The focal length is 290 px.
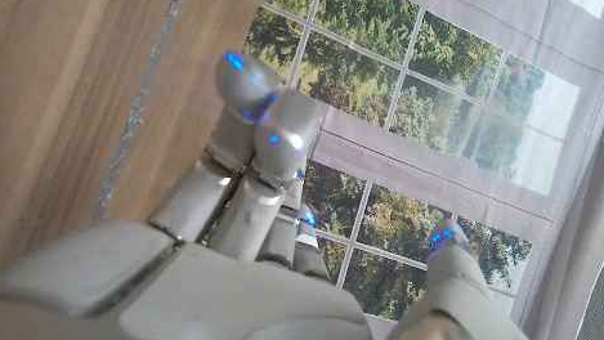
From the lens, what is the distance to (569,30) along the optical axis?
58.7 cm

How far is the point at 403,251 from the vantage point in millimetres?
551

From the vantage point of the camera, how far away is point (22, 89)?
0.153 m

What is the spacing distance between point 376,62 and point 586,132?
50.0cm

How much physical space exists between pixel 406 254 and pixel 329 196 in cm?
19.3

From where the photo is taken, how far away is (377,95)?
552 mm

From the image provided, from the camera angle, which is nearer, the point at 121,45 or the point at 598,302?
the point at 121,45

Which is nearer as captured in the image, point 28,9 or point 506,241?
point 28,9

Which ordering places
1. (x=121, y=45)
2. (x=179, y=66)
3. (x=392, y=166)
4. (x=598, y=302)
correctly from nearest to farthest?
(x=121, y=45)
(x=179, y=66)
(x=392, y=166)
(x=598, y=302)

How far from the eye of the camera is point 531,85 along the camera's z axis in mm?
579

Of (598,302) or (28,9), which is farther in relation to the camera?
(598,302)

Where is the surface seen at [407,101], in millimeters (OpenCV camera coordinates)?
(209, -124, 557)

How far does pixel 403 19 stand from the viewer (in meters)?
0.561

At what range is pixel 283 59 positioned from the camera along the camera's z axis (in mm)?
535

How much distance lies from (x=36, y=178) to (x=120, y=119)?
74 millimetres

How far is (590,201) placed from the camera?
0.576 m

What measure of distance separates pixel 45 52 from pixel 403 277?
1.872ft

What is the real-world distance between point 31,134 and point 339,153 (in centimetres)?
43.0

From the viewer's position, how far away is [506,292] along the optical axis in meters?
0.571

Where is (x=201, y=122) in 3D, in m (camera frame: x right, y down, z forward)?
(-0.143, -0.061, 0.443)

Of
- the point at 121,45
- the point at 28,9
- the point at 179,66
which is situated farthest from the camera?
the point at 179,66

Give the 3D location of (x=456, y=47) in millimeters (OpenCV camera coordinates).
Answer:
(312, -227, 568)

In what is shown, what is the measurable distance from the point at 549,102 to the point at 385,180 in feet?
1.314
